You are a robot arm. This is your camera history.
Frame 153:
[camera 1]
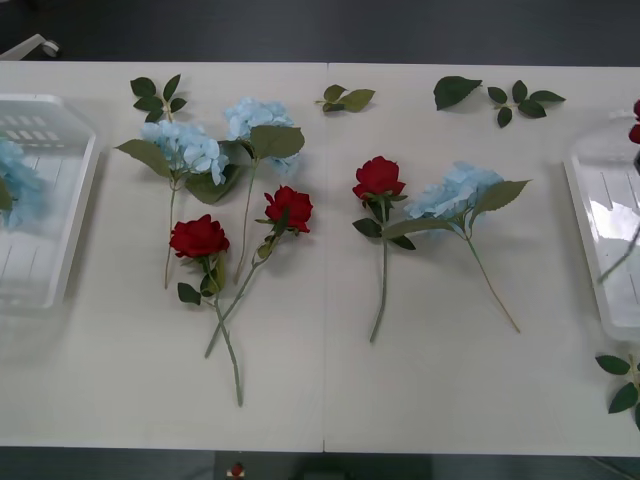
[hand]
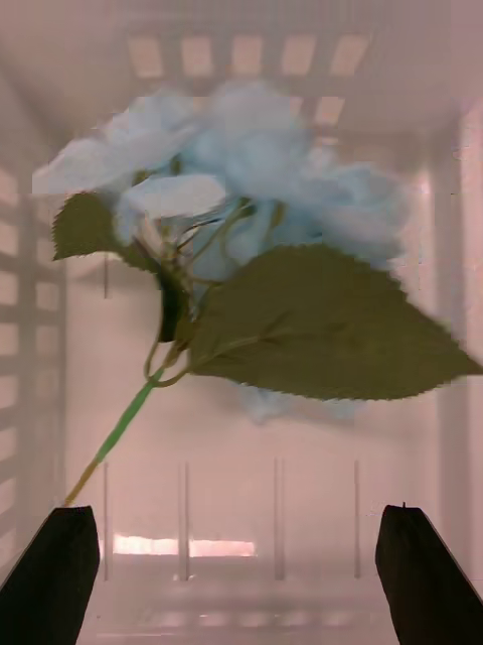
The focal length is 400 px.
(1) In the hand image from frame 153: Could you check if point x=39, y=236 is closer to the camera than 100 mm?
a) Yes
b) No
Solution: b
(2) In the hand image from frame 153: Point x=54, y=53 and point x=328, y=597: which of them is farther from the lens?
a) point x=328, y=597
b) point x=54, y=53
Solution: a
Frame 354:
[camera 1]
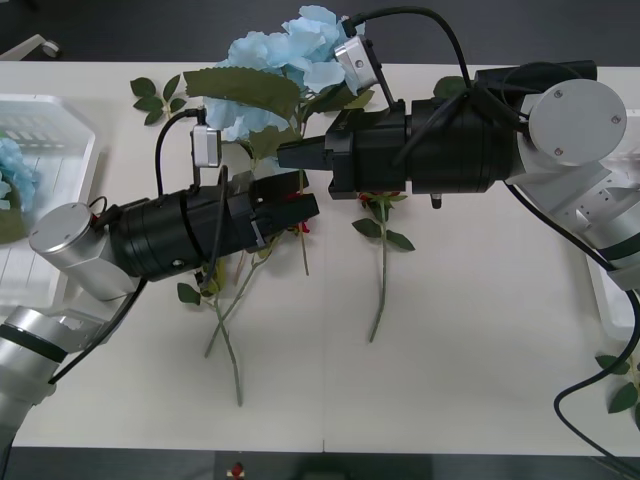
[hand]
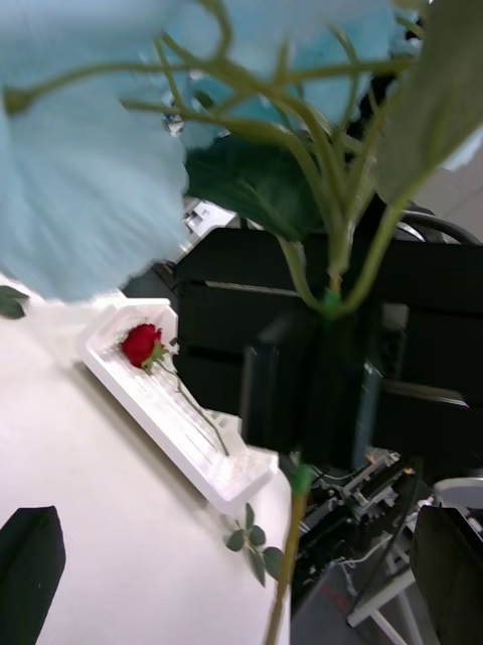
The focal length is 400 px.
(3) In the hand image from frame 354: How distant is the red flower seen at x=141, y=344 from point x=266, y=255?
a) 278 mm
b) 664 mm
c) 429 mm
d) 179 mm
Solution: b
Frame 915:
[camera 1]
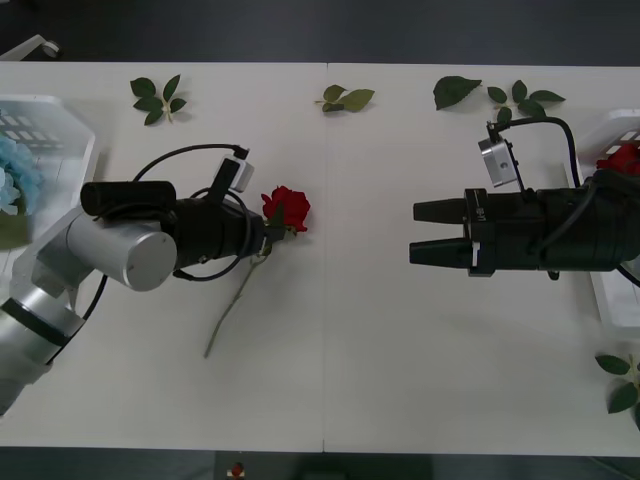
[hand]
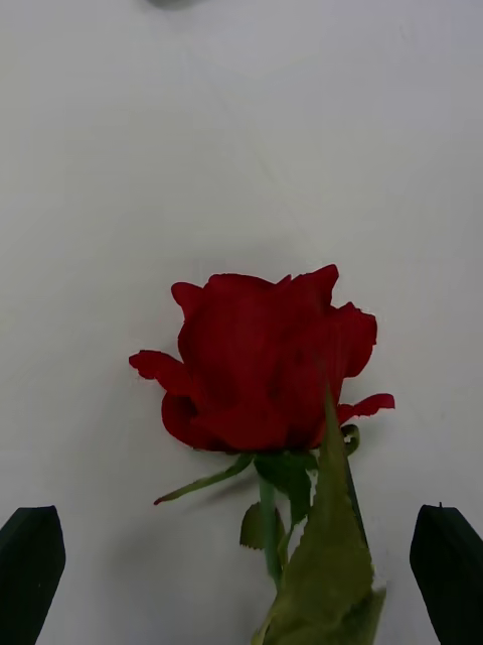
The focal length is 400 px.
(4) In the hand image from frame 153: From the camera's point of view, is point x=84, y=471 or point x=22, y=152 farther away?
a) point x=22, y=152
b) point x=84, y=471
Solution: b
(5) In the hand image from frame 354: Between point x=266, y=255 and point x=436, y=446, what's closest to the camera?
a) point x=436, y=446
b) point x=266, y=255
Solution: a
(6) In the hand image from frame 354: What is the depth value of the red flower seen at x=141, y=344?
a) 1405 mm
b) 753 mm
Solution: b
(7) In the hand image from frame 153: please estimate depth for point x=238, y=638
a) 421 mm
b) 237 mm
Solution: b
